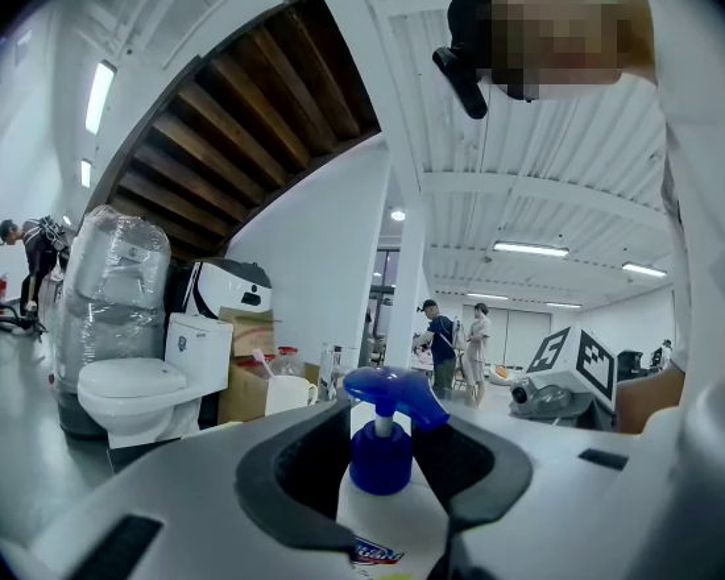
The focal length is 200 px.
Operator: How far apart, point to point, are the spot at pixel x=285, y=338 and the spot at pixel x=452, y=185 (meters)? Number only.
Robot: 2.21
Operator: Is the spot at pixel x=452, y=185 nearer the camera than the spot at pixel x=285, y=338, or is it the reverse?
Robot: spot at pixel x=285, y=338
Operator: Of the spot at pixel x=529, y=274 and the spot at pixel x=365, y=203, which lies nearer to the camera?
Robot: spot at pixel x=365, y=203
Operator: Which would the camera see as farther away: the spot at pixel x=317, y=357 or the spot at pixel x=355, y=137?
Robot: spot at pixel x=355, y=137
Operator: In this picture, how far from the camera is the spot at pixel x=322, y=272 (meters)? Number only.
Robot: 1.48
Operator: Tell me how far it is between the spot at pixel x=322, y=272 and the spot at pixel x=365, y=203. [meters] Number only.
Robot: 0.64
